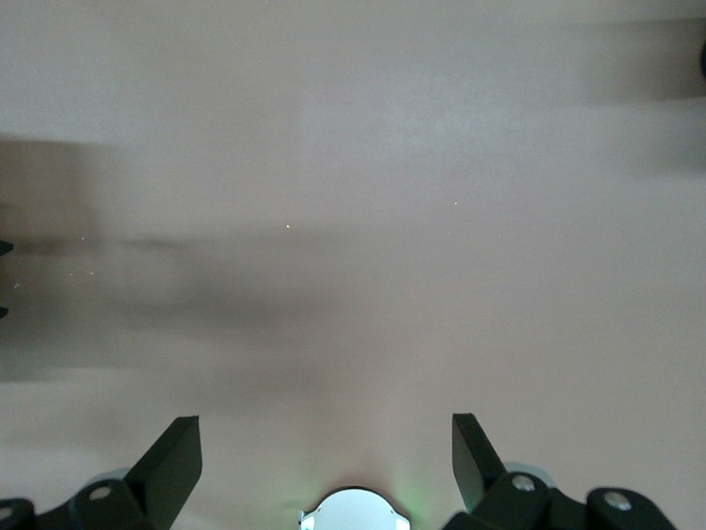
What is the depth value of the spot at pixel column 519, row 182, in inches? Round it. 24 inches
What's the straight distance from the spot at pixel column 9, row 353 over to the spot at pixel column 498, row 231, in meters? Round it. 0.80 meters
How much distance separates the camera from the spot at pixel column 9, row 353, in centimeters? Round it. 69 centimeters
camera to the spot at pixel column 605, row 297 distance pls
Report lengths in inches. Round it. 25 inches
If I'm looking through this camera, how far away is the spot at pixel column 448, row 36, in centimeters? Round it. 57 centimeters
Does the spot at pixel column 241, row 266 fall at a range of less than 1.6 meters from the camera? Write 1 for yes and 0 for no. 1
